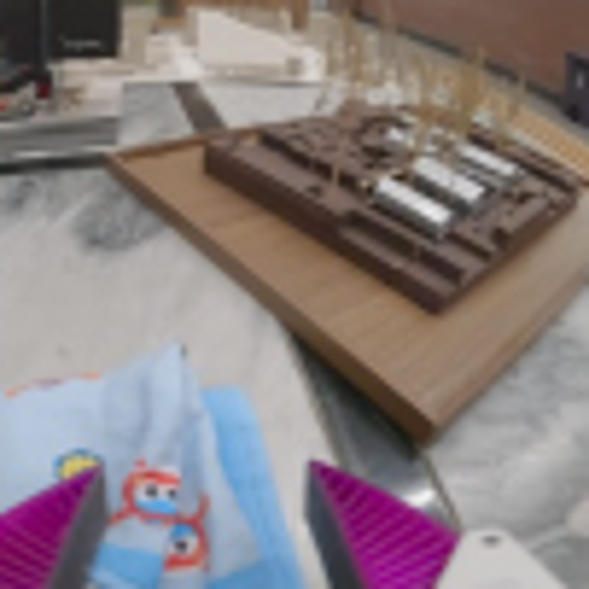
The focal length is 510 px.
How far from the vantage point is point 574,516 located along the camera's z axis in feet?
0.809

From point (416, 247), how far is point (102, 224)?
27.2 centimetres

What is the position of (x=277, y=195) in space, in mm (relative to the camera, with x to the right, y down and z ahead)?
(-14, -89, 456)

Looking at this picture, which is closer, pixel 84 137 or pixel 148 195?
pixel 148 195

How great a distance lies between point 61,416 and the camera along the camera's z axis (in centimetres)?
22.4

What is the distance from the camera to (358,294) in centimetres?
38.4

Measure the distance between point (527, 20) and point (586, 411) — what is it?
5020mm

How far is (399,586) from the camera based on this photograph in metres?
0.092

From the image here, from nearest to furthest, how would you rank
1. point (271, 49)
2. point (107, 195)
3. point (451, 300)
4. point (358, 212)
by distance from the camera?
point (451, 300)
point (358, 212)
point (107, 195)
point (271, 49)

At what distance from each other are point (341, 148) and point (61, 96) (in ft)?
1.433

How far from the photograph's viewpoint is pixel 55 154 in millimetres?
530

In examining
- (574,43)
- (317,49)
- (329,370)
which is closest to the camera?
(329,370)

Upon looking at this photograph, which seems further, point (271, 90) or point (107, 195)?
point (271, 90)

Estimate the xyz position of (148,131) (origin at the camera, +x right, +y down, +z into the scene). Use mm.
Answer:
(-187, -216, 630)

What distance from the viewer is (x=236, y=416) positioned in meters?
0.254

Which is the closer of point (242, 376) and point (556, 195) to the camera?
point (242, 376)

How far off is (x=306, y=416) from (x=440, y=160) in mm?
346

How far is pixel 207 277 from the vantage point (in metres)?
0.388

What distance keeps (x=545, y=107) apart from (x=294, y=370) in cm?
420.8

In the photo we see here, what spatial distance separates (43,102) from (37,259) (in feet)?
1.452

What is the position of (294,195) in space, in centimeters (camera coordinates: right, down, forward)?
(0.2, -8.6, 44.3)

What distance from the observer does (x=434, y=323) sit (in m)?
0.368

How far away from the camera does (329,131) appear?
577mm
